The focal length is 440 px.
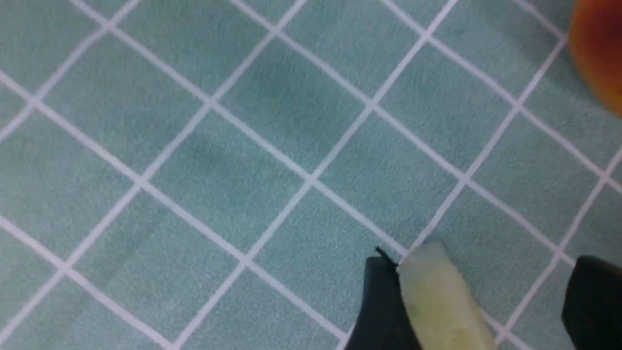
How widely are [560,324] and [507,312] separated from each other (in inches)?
2.96

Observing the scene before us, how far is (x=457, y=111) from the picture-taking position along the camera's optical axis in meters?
0.194

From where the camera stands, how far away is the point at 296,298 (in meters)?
0.174

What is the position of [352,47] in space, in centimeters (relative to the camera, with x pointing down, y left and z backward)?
(-5.7, -1.6, -19.0)

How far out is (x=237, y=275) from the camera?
171 millimetres

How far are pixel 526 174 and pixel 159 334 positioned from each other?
0.167 metres

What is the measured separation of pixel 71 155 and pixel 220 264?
0.070 m

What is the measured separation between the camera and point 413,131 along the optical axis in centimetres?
19.0

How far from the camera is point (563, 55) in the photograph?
20.6cm

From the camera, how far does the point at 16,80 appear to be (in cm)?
16.7

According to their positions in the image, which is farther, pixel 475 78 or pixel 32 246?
pixel 475 78

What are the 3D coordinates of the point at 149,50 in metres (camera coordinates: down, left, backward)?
(-0.052, 0.066, -0.176)

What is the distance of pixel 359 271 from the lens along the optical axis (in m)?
0.179

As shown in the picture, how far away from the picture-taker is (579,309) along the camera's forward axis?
109 mm

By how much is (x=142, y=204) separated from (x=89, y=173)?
23 mm

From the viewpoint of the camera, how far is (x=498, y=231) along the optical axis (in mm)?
191

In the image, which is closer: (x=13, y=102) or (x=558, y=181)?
(x=13, y=102)

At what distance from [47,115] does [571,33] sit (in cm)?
22.3

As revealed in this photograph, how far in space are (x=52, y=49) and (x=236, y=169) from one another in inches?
3.32

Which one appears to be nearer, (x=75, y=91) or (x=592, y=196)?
(x=75, y=91)

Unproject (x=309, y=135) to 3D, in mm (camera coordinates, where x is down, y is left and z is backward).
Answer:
(-19, 2, -183)
